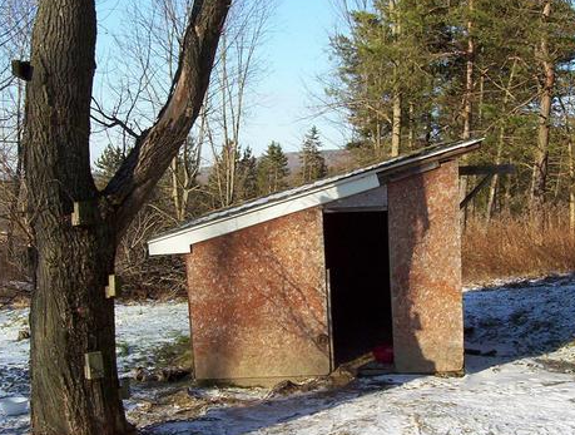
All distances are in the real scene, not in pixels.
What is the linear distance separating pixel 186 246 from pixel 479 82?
1617cm

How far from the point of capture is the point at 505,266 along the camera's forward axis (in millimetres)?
17294

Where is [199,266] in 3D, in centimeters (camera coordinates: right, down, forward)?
(-113, 63, 873)

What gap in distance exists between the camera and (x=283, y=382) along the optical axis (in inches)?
326

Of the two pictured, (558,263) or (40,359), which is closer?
(40,359)

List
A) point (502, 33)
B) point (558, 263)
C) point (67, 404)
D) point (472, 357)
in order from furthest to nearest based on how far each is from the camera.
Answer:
point (502, 33) → point (558, 263) → point (472, 357) → point (67, 404)

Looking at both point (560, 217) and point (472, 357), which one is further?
point (560, 217)

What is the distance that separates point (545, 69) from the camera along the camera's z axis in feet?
66.6

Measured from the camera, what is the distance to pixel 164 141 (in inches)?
230

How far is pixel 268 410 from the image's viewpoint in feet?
24.0

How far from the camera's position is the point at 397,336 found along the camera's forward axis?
854 centimetres

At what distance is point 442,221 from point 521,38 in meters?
13.8

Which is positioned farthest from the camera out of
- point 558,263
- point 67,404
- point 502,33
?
point 502,33

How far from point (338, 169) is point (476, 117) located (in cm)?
841

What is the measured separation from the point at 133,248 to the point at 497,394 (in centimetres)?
1220

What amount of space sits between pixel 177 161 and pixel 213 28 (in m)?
16.6

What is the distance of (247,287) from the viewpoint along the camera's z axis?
864 centimetres

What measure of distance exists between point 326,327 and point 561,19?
49.1 feet

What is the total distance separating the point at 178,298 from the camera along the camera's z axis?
1765 cm

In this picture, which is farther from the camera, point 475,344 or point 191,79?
point 475,344

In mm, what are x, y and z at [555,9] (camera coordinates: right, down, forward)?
(7846, -6078, 19799)

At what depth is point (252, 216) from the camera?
8564 mm

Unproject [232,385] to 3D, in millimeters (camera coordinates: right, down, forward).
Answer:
(-712, 2168, 8638)
